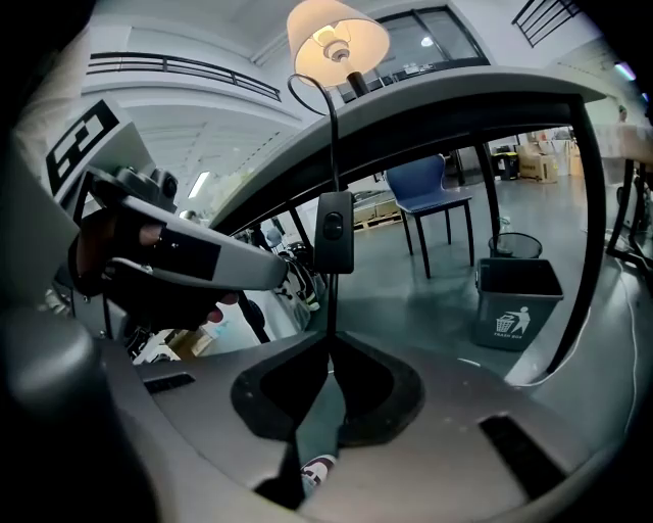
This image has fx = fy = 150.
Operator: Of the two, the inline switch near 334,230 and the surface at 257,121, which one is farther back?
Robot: The surface at 257,121.
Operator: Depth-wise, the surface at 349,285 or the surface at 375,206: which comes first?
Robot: The surface at 349,285.
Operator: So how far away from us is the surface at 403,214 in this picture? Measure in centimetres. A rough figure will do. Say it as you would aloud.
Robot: One hundred four centimetres.
